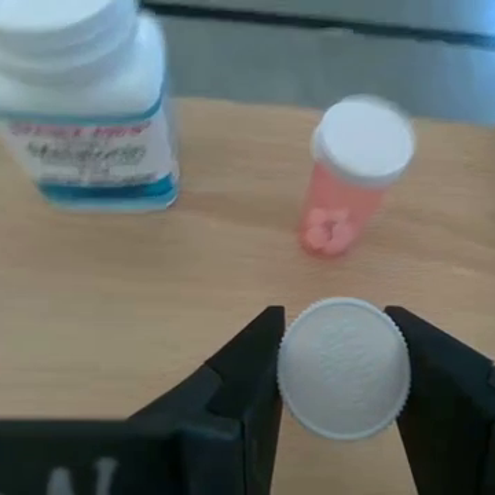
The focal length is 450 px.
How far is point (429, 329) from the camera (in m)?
0.086
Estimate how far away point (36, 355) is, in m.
0.143
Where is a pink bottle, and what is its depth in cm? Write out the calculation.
Pixel: (363, 135)
Edge pixels: (312, 152), (381, 197)
Apparent size = √((381 - 312)² + (197 - 152)²) = 82 px
Physical size ≈ 2.4 cm
Depth = focal length × physical size / apparent size = 450 × 2.4 / 82 = 13.2 cm
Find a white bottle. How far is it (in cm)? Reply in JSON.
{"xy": [68, 57], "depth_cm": 10.8}
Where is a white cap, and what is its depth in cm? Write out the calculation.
Pixel: (343, 359)
Edge pixels: (343, 299), (343, 439)
Apparent size = 439 - 299 = 140 px
Physical size ≈ 2.8 cm
Depth = focal length × physical size / apparent size = 450 × 2.8 / 140 = 9.0 cm
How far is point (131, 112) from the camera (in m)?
0.125
